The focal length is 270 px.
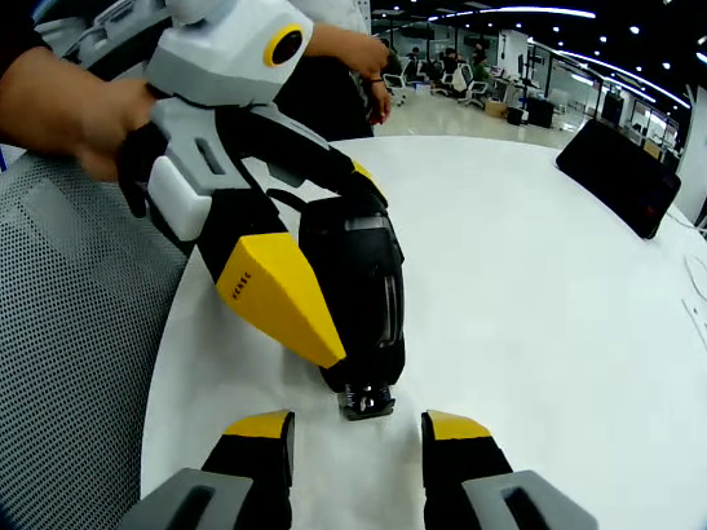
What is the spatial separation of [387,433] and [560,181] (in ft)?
1.470

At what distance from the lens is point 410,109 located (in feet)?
11.562

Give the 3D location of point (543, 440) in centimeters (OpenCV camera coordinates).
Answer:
(11.2, 9.9, 10.7)

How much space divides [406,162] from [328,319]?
0.328 meters

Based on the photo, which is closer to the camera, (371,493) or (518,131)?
(371,493)

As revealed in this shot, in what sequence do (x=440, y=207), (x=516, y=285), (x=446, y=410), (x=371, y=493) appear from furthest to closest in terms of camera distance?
(x=440, y=207)
(x=516, y=285)
(x=446, y=410)
(x=371, y=493)

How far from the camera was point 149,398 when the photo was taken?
135 millimetres

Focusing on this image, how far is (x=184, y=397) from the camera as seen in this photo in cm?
13.9

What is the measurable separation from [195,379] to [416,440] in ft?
0.470

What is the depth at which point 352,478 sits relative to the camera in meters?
0.107

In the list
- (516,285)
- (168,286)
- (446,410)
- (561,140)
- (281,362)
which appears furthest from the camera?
(561,140)

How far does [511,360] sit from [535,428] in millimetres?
49

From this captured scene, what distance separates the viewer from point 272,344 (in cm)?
16.9

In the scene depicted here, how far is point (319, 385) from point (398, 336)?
0.061 meters

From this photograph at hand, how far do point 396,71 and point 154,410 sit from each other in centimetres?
468.9

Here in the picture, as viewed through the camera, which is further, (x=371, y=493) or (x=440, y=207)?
(x=440, y=207)

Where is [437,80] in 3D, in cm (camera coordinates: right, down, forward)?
(149.0, -330.9, 393.3)

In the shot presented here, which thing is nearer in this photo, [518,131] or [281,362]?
[281,362]

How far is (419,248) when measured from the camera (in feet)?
0.748

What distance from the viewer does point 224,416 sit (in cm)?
13.2

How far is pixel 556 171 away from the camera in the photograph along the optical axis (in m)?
0.371

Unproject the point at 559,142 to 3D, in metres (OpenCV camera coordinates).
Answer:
(2.988, -1.853, 2.886)

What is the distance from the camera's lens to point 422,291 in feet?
0.639
